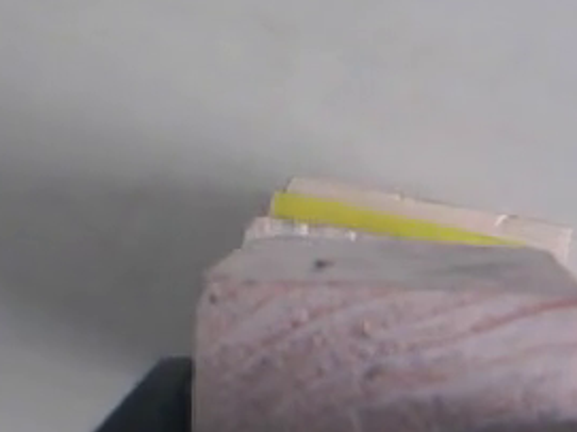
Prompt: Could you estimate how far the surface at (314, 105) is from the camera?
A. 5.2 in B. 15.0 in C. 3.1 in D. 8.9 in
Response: B. 15.0 in

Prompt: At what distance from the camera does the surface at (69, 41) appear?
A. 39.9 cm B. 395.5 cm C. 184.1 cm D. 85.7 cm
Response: A. 39.9 cm

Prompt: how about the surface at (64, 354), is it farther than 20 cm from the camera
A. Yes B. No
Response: A. Yes

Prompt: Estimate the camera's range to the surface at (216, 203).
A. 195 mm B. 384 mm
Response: B. 384 mm

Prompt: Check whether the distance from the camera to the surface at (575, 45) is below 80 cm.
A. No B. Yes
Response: B. Yes

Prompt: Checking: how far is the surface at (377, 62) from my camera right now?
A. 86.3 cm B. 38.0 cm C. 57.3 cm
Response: B. 38.0 cm

